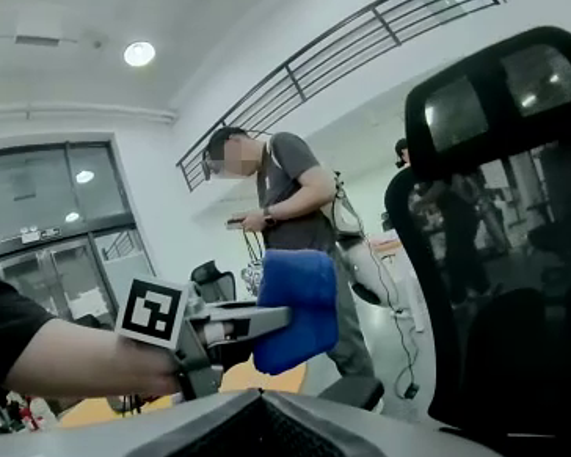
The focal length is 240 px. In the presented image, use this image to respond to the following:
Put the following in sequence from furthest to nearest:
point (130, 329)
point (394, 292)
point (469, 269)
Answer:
point (394, 292), point (469, 269), point (130, 329)

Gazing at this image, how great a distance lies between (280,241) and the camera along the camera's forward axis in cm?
101.9

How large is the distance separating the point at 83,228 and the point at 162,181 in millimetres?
1743

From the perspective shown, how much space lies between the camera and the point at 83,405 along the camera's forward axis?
55.7 cm

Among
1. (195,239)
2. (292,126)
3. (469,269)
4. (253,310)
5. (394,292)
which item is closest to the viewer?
(253,310)

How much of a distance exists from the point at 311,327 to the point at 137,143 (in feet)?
17.41

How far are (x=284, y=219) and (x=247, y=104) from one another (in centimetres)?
363.9

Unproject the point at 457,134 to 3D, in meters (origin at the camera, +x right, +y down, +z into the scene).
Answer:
(0.284, -0.164, 0.352)

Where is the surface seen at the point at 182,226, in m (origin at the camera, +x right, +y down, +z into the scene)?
(-2.008, -0.072, 4.439)

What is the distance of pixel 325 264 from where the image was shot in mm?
272

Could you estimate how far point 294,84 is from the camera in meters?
3.43

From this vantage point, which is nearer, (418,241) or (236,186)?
(418,241)

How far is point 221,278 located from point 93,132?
4.17 meters

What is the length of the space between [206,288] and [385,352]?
159.6cm

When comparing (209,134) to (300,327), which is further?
(209,134)

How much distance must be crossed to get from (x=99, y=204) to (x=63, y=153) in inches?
50.30

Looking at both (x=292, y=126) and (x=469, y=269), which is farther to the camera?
(x=292, y=126)

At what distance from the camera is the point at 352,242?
1053 millimetres

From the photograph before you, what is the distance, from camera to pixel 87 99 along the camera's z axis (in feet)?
11.33

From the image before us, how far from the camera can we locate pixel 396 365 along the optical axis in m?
1.42

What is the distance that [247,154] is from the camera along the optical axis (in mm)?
1033

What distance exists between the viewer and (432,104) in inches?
14.16

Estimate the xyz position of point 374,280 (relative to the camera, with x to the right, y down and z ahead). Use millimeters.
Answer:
(400, 222, 1022)
